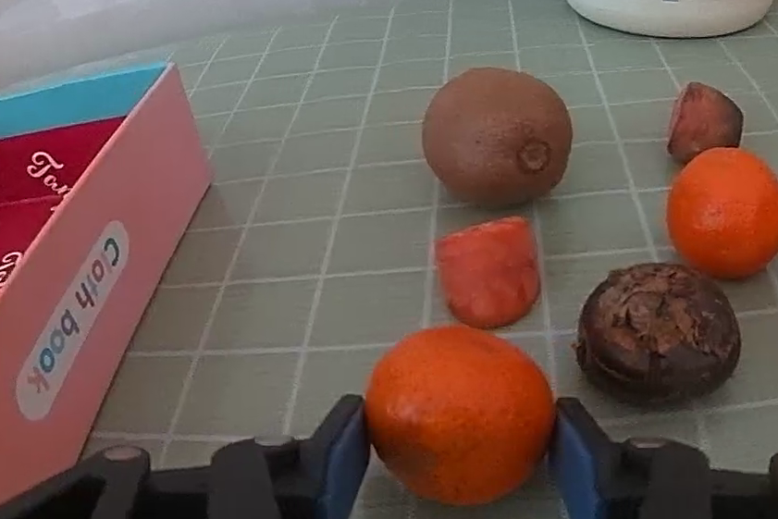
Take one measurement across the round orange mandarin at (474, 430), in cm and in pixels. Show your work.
Actual size ≈ 3.5 cm
Edge pixels: (400, 342), (520, 486)
Size in pixels = √((520 - 400)² + (486 - 342)²) = 187 px
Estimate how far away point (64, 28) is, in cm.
46.4
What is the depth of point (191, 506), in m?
0.085
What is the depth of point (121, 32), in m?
0.468
